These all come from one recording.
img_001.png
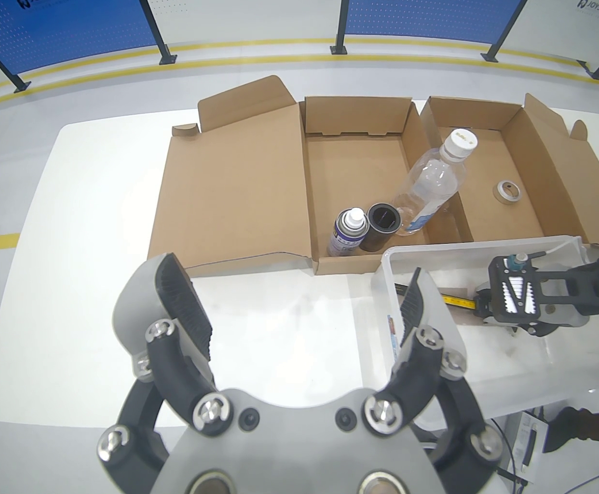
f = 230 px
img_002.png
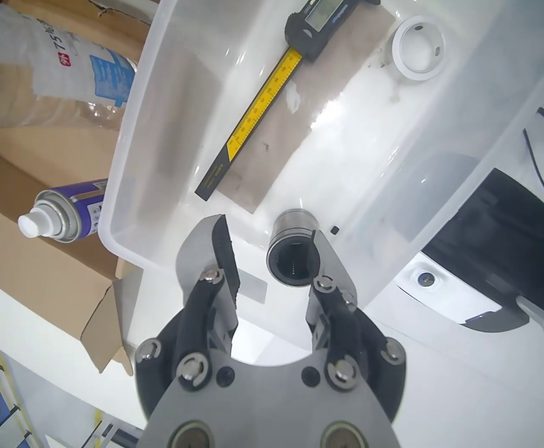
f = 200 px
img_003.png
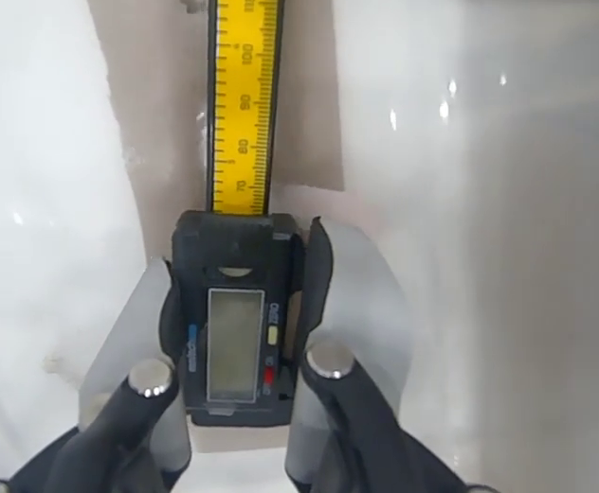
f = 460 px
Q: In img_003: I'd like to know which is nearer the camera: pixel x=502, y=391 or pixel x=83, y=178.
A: Pretty sure it's pixel x=83, y=178.
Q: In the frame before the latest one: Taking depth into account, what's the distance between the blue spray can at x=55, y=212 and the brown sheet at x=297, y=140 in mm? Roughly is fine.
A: Roughly 209 mm.
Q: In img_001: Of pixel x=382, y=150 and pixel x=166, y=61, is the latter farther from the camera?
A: Yes
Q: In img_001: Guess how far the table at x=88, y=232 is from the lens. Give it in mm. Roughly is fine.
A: Around 395 mm.
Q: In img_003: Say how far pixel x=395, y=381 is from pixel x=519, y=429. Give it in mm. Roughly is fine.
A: Just about 106 mm.
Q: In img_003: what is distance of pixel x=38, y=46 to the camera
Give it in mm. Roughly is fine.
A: About 106 mm.
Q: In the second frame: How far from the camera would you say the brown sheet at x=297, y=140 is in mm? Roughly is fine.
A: Roughly 195 mm from the viewpoint.
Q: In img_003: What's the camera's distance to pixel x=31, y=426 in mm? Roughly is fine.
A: Around 156 mm.
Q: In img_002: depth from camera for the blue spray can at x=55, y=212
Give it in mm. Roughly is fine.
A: Maybe 143 mm.
